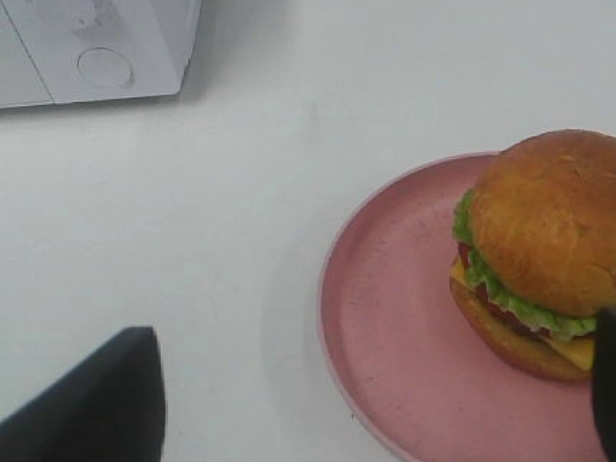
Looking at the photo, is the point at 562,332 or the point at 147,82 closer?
the point at 562,332

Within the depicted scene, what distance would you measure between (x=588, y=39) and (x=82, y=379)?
532 millimetres

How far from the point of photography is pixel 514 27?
0.559 metres

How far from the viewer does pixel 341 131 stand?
509 mm

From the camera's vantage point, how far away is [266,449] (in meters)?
0.374

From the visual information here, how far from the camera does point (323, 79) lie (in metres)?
0.546

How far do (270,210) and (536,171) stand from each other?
192 mm

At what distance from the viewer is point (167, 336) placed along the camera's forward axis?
1.390 feet

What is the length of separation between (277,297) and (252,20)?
282 mm

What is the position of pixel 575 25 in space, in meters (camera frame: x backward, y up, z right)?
(-0.551, 0.165, 0.214)

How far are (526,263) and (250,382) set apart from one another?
0.536 feet

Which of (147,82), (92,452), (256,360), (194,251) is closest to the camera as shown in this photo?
(92,452)

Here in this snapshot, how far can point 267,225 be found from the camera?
464 mm

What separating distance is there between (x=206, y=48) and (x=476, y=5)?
22.8 cm

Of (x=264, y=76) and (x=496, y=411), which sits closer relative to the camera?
(x=496, y=411)

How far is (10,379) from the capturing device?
1.382ft

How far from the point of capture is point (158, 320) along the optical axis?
431 mm

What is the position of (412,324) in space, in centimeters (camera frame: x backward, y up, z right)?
(-39.7, -5.2, 5.8)

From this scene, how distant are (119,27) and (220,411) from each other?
0.260 m

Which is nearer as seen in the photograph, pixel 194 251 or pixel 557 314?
pixel 557 314

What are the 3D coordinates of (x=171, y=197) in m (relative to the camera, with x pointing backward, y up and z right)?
(-0.490, 0.023, -0.091)

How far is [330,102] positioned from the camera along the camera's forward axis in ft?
1.737

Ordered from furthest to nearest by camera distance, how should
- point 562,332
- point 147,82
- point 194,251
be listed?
point 147,82, point 194,251, point 562,332
